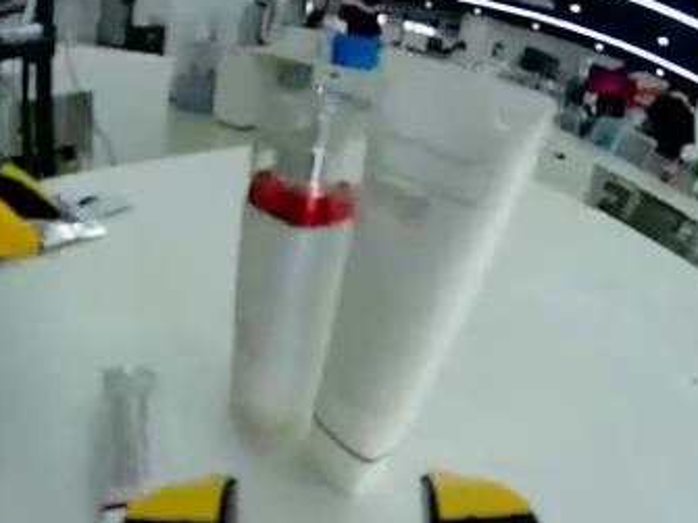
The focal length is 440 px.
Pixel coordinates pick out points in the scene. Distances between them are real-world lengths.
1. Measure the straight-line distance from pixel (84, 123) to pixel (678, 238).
3.47 metres
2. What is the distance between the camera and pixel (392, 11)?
4.91 metres
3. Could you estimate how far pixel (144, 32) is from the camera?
3.39 metres
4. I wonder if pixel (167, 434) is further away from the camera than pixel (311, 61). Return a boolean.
False
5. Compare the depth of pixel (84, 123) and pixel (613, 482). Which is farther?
Pixel (84, 123)
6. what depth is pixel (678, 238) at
2.30 metres
